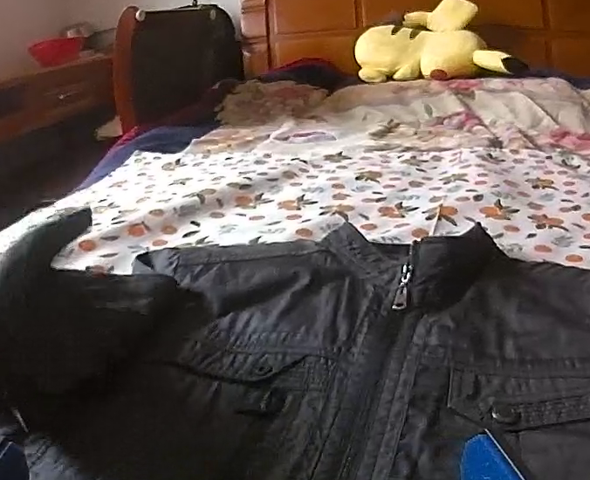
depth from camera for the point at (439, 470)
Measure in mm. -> 273
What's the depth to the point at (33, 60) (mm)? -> 1935
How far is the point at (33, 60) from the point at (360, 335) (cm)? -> 206.0
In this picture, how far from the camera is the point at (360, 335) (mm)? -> 412
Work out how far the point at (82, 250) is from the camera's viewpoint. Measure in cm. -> 60.7
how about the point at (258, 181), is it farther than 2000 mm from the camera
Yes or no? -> no
